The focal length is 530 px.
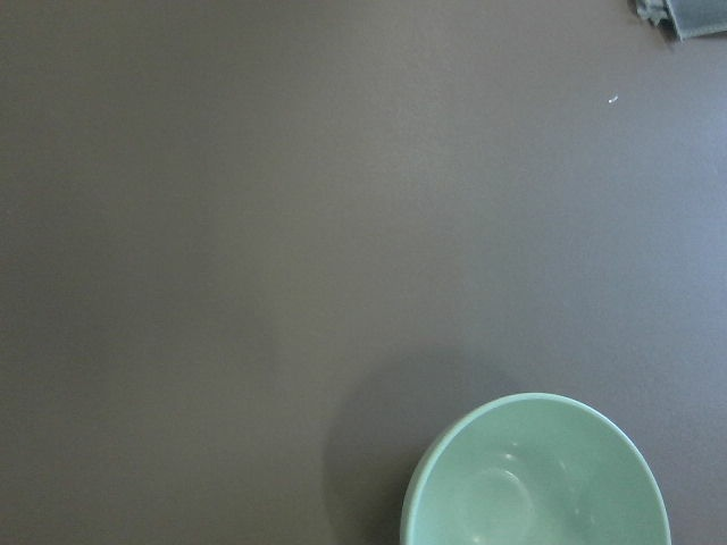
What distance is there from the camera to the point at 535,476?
29.0 centimetres

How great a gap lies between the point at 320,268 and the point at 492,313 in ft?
0.350

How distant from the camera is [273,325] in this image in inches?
11.24

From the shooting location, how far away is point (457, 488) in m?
0.278

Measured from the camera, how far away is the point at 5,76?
280 millimetres

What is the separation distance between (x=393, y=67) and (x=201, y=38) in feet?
0.387

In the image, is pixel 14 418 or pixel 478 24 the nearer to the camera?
pixel 14 418

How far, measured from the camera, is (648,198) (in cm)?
36.5

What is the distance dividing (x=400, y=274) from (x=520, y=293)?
78 mm

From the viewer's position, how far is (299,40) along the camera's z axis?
32.6 cm

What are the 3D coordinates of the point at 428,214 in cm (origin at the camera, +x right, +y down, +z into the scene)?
(3.9, -3.8, 32.2)

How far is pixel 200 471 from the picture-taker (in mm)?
262

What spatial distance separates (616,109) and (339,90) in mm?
201

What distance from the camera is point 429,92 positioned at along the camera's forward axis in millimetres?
341

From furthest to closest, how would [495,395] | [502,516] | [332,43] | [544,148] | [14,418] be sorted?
[544,148], [332,43], [495,395], [502,516], [14,418]

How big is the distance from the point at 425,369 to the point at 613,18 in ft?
0.997

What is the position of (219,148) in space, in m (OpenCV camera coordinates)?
(-0.082, -0.072, 0.300)

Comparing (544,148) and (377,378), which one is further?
(544,148)

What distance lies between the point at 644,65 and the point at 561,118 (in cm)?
9.3

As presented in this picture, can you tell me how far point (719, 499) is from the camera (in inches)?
12.91

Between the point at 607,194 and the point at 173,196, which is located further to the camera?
the point at 607,194

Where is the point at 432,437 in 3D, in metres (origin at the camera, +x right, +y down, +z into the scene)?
(0.038, 0.090, 0.293)

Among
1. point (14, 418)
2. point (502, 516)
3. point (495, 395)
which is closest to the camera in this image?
point (14, 418)
